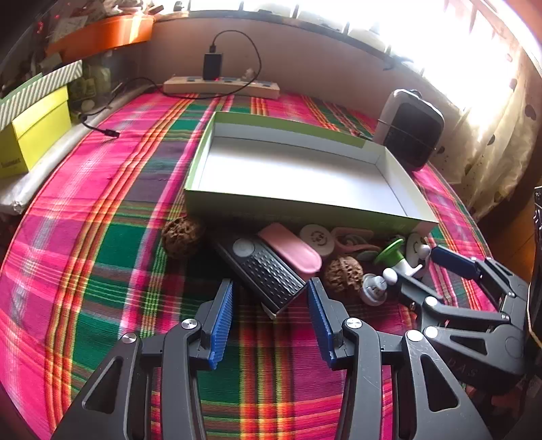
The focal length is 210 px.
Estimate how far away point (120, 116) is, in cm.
24.5
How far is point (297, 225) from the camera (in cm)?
15.1
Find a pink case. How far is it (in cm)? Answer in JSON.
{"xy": [291, 252], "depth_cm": 12.5}
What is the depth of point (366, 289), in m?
0.129
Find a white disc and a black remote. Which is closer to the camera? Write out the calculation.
White disc: at (315, 237), depth ~ 14.1 cm
Black remote: at (264, 271), depth ~ 11.4 cm
Comparison: 11.4 < 14.1
Closer: black remote
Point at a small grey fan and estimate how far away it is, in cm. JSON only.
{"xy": [410, 129], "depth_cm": 25.4}
